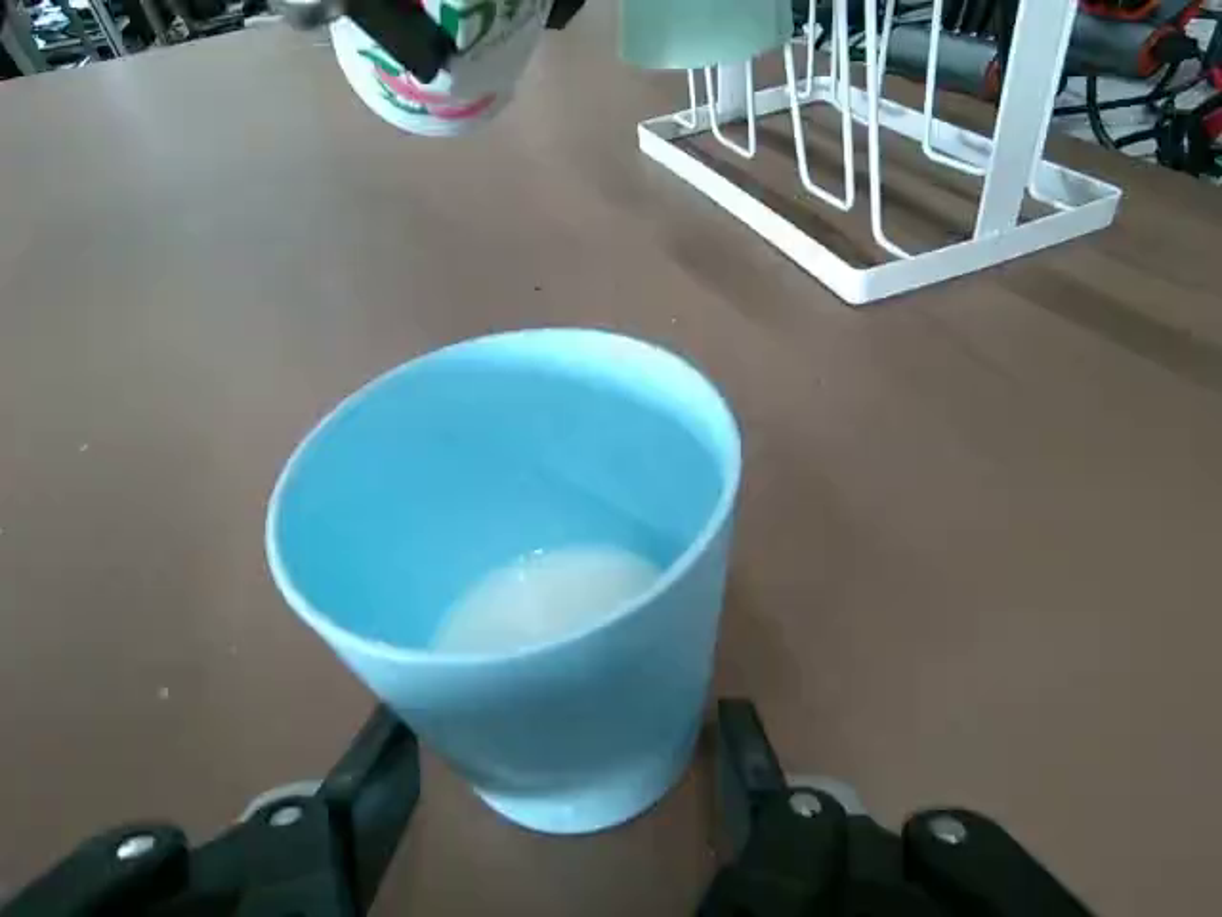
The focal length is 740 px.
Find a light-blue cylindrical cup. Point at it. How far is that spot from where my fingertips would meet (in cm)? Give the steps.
Where the fingertips would meet: at (572, 721), depth ≈ 15.6 cm
Light-blue cylindrical cup: at (524, 444), depth ≈ 16.1 cm
Forward = object depth − fingertip depth = 16.1 − 15.6 = 0.5 cm
Right of the fingertips ≈ -1.1 cm
Down from the fingertips ≈ -5.8 cm
Distance = √(forward² + right² + down²) = √(0.5² + (-1.1)² + (-5.8)²) = 5.9 cm
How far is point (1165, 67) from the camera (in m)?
0.460
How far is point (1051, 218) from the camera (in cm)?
30.0
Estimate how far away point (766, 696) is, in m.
0.174
